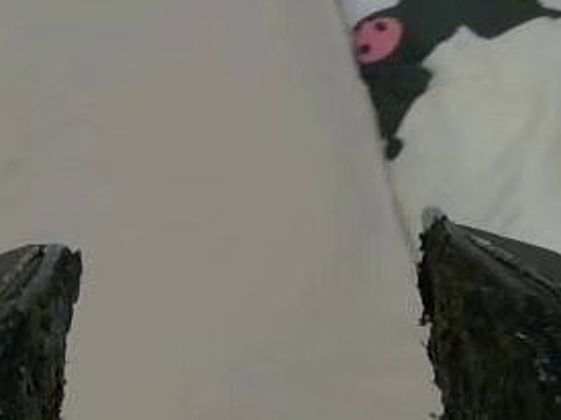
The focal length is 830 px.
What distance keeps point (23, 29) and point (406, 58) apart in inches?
13.60

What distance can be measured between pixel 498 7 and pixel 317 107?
16.1cm

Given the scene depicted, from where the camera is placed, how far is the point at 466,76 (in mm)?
609

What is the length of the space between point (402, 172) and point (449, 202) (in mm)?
49

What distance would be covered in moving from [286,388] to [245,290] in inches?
2.78

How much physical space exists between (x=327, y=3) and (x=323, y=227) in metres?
0.259

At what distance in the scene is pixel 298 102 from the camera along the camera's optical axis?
0.640 meters

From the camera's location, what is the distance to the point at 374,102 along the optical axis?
0.632m

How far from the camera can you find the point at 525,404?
0.261 feet

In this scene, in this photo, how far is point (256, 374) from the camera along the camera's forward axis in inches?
19.23

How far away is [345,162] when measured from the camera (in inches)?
23.46

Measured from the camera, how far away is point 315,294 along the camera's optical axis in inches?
20.64

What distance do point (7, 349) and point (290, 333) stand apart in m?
0.437

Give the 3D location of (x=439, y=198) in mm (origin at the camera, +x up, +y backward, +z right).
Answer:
(8, -544, 99)

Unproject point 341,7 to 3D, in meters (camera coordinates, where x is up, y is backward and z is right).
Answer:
(0.171, -0.710, 0.050)

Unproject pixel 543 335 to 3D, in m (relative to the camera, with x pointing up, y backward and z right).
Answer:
(-0.011, -0.077, 0.023)

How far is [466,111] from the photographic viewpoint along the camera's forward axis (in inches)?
23.01

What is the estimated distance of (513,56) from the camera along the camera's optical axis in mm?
617
